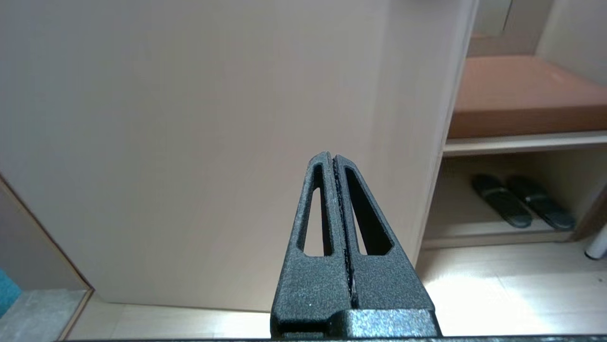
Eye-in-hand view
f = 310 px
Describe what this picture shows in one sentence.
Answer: A black two-fingered gripper points toward a large pale panel, with a pair of dark slippers on a low shelf under a brownish-pink surface to the right and a light floor below.
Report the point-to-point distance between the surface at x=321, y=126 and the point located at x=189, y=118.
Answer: 0.231m
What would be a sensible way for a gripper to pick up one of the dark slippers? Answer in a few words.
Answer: Pinch it by the strap
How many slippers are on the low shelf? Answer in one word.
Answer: Two
